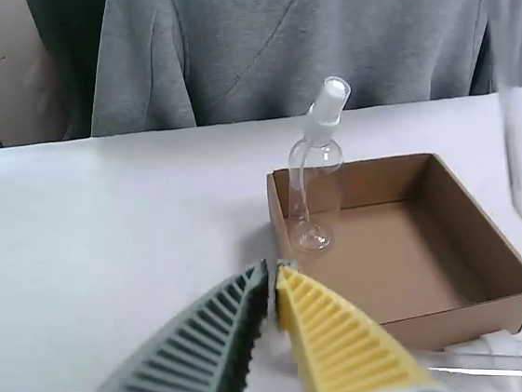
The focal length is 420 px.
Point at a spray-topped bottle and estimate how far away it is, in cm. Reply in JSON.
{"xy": [314, 156], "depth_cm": 34.1}
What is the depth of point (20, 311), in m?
0.348
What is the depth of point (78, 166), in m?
0.489
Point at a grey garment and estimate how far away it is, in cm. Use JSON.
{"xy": [211, 42], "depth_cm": 51.1}
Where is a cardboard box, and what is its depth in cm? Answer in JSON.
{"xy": [419, 256], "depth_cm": 39.4}
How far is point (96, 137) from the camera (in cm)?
55.1
